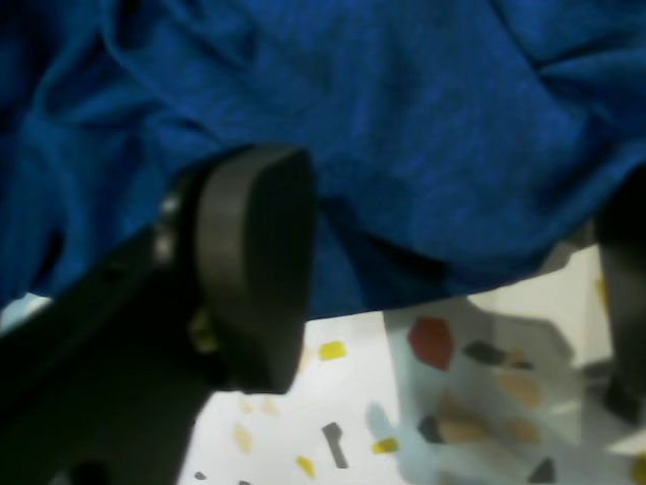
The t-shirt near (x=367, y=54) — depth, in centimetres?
10.1 cm
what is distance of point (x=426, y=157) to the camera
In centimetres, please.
9.9 cm
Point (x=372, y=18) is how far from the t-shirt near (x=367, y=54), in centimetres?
0.6 cm
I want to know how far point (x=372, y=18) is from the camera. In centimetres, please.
9.9 cm
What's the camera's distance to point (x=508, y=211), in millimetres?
91 mm
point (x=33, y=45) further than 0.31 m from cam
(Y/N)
N
